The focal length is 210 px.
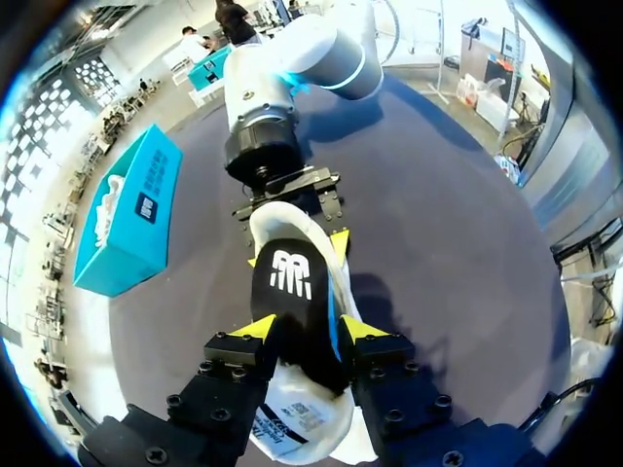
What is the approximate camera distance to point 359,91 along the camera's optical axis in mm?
252

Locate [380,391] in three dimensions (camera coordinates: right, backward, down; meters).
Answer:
(0.024, -0.053, 0.053)

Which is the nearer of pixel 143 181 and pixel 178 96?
pixel 143 181

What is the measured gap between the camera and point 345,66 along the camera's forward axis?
0.20 metres

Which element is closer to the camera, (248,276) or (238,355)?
(238,355)

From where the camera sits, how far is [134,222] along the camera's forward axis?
0.883 feet

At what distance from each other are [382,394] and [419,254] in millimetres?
212

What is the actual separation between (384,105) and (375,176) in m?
0.21

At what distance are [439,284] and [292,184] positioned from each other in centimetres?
20.9

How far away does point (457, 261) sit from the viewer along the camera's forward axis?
21.2 cm

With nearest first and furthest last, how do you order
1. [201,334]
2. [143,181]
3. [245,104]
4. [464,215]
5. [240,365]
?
[240,365] < [245,104] < [464,215] < [201,334] < [143,181]

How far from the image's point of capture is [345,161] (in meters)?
0.31

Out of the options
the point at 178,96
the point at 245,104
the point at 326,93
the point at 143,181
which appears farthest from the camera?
the point at 178,96

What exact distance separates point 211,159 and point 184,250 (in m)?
0.23

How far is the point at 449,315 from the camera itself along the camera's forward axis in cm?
19.1

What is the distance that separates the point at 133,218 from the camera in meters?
0.27

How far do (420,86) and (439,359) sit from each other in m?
2.43

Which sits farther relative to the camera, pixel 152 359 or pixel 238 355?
pixel 152 359

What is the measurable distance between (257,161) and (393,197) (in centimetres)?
18.9

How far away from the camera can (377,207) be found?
0.27 meters

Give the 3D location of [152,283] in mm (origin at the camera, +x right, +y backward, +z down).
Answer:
(-320, -322, 92)

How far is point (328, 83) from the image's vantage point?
232mm

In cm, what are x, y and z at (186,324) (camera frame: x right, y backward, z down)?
(-20.0, -27.0, 13.9)
